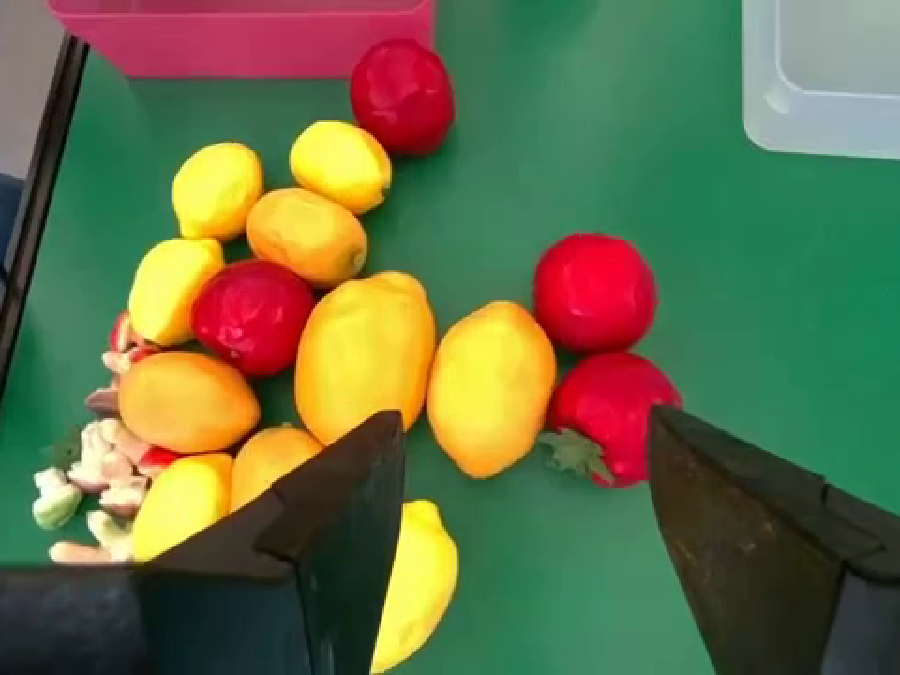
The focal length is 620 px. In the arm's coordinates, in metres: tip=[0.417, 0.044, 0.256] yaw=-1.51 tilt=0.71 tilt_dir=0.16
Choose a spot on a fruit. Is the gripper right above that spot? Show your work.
Fruit: pixel (494, 357)
Spot straight below the gripper: (512, 525)
Offset right in the image ≈ -0.008 m
Offset up in the image ≈ 0.078 m
Image right, in the arm's axes = (cos(yaw), sin(yaw)) = (cos(-1.51), sin(-1.51)) = (0.061, -0.998)
Image up, in the arm's axes = (-sin(yaw), cos(yaw)) = (0.998, 0.061)
Move = offset right × image right + offset up × image up = -0.008 × (0.061, -0.998) + 0.078 × (0.998, 0.061) = (0.077, 0.013) m
Goal = tip + move = (0.417, 0.044) + (0.077, 0.013) = (0.494, 0.057) m
Length of the move = √(0.077² + 0.013²) = 0.078 m
Lined up (within 0.02 m)? 0.078 ≥ 0.02, so no
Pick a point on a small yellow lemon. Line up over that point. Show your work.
Small yellow lemon: pixel (220, 177)
Spot straight below the gripper: (512, 525)
Offset right in the image ≈ -0.176 m
Offset up in the image ≈ 0.203 m
Image right, in the arm's axes = (cos(yaw), sin(yaw)) = (cos(-1.51), sin(-1.51)) = (0.061, -0.998)
Image up, in the arm's axes = (-sin(yaw), cos(yaw)) = (0.998, 0.061)
Move = offset right × image right + offset up × image up = -0.176 × (0.061, -0.998) + 0.203 × (0.998, 0.061) = (0.192, 0.188) m
Goal = tip + move = (0.417, 0.044) + (0.192, 0.188) = (0.609, 0.232) m
Length of the move = √(0.192² + 0.188²) = 0.269 m
Already lined up (within 0.02 m)? 0.269 ≥ 0.02, so no
